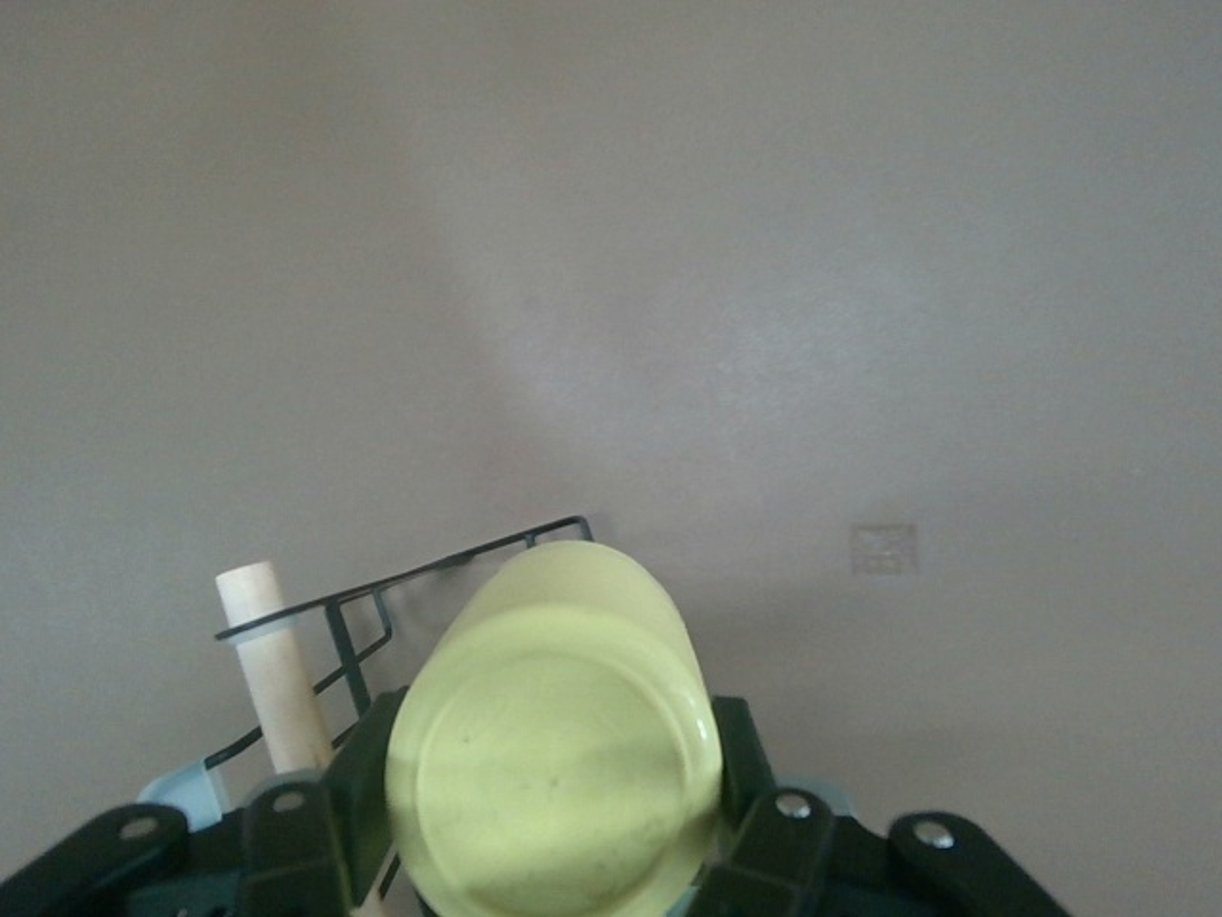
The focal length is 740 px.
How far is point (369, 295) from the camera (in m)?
0.367
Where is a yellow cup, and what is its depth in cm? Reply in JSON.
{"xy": [554, 755], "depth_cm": 13.2}
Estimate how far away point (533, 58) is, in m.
0.363
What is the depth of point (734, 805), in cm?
12.4
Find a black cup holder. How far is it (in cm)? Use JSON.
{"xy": [411, 583], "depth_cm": 35.7}
